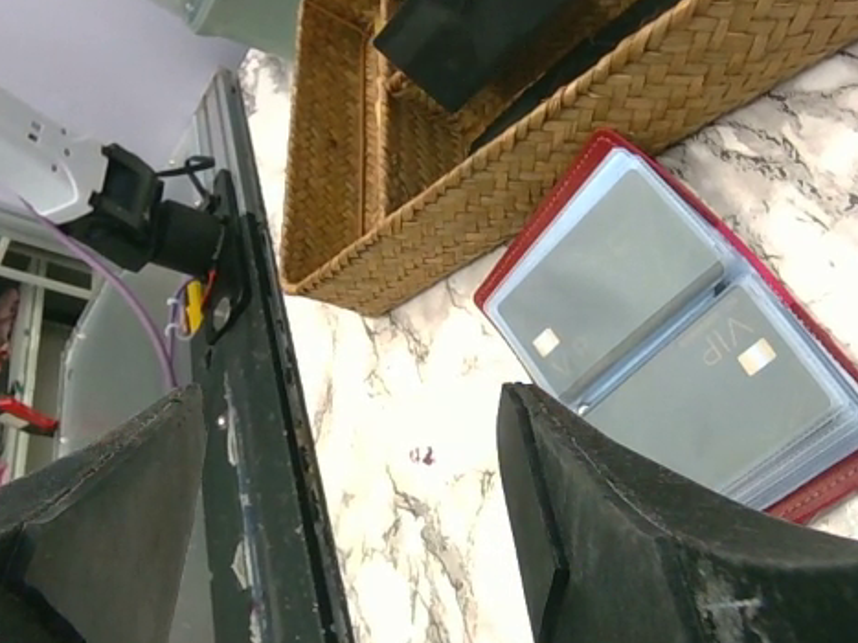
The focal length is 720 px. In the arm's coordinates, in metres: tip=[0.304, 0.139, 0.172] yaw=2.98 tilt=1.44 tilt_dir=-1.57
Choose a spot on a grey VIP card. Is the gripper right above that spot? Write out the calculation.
Grey VIP card: at (631, 261)
Spot straight below the gripper: (747, 507)
Error right in the picture ≈ -0.011 m
Error up in the picture ≈ 0.092 m
Picture right, in the arm's axes = (cos(yaw), sin(yaw)) = (cos(2.98), sin(2.98)) = (-0.987, 0.161)
Picture up, in the arm's axes = (-sin(yaw), cos(yaw)) = (-0.161, -0.987)
Move = error right · picture right + error up · picture up = -0.011 · (-0.987, 0.161) + 0.092 · (-0.161, -0.987) = (-0.004, -0.093) m
Target = tip + move = (0.304, 0.139) + (-0.004, -0.093) = (0.300, 0.046) m
Length of the move = √((-0.004)² + (-0.093)²) = 0.093 m
Lined up (within 0.02 m)? 0.093 ≥ 0.02, so no
